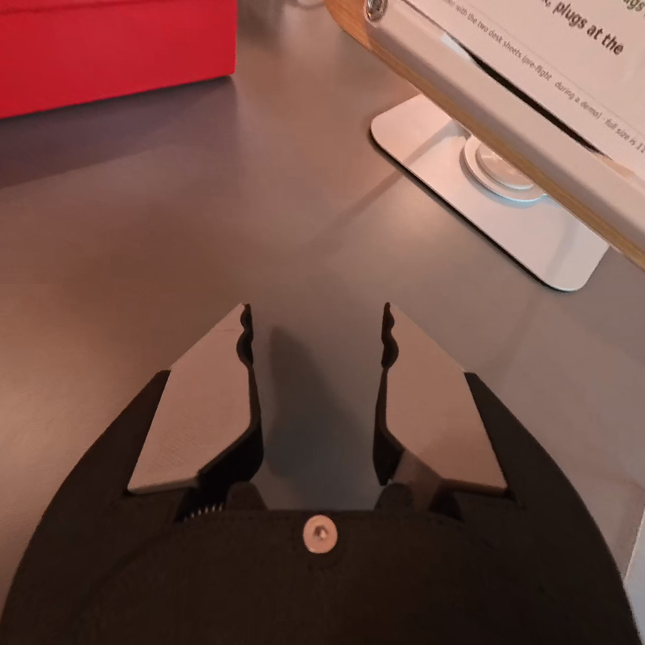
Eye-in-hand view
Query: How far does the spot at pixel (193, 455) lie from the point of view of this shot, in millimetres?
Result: About 65 mm.
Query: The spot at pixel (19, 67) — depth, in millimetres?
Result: About 178 mm.
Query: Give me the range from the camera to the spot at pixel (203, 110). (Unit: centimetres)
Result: Maybe 23.9 cm.
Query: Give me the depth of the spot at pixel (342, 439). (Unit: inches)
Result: Its depth is about 6.1 in.
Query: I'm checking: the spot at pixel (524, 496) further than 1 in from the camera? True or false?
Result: true
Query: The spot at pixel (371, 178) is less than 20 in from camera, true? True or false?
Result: true
